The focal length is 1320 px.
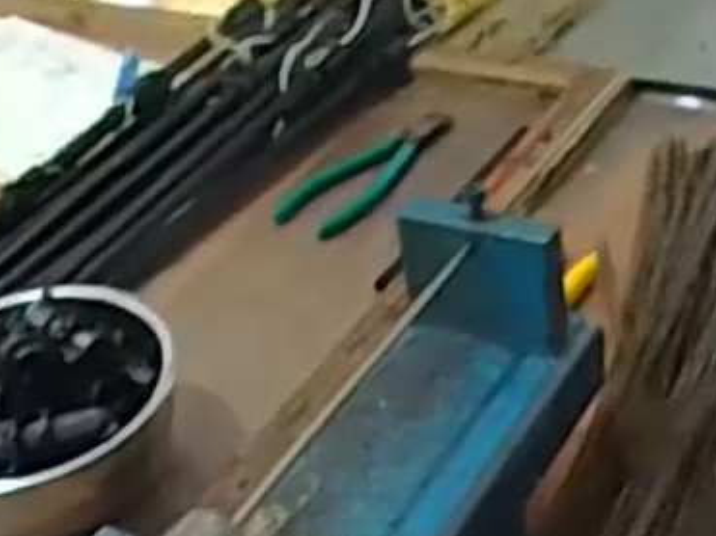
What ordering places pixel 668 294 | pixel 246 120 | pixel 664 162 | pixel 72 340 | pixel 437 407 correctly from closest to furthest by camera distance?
pixel 437 407, pixel 72 340, pixel 668 294, pixel 664 162, pixel 246 120

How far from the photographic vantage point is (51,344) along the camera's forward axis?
2.044 feet

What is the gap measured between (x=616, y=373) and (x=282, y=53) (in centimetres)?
41.6

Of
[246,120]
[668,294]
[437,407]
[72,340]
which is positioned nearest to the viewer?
[437,407]

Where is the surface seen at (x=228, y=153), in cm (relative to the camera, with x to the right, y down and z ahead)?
(-8.7, -7.7, 89.6)

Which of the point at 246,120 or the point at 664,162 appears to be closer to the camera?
the point at 664,162

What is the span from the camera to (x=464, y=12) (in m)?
2.214

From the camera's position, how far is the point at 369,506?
19.34 inches

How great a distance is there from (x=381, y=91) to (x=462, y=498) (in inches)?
19.95

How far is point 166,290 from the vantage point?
85.4cm

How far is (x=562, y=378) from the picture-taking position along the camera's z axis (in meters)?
0.554

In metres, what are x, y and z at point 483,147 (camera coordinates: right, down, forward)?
(0.084, -0.081, 0.891)

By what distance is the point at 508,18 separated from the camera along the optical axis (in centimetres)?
228.6

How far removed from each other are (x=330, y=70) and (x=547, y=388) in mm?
429

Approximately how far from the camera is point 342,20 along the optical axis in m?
0.959

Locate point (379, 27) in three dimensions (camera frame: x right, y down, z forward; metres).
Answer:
(0.015, -0.170, 0.945)

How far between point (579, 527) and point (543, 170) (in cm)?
32.0

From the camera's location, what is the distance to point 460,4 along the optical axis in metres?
2.205

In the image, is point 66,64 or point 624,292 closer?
point 624,292

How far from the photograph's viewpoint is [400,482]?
50.1 cm

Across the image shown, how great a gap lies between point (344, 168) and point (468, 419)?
0.366m

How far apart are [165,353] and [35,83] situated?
423 millimetres

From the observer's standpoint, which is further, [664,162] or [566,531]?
[664,162]
